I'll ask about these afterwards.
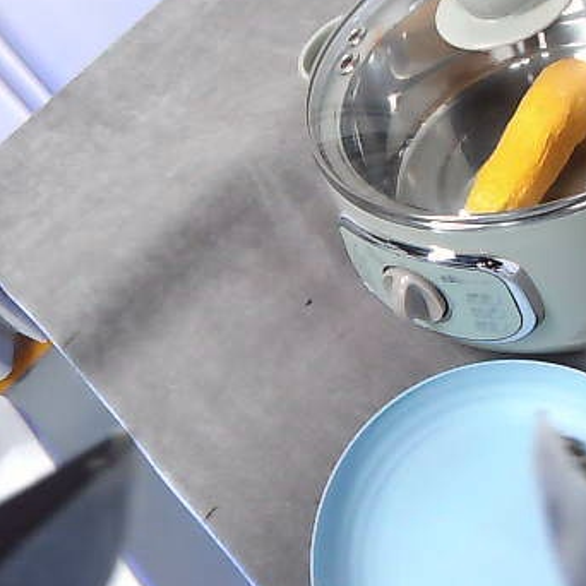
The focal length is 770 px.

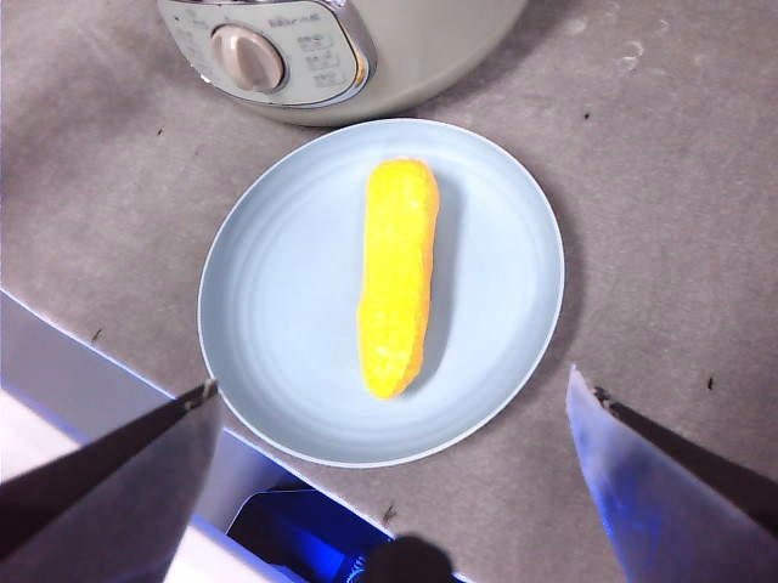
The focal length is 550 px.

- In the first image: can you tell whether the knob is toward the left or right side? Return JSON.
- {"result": "right"}
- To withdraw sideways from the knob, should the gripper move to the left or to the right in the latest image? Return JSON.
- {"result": "right"}
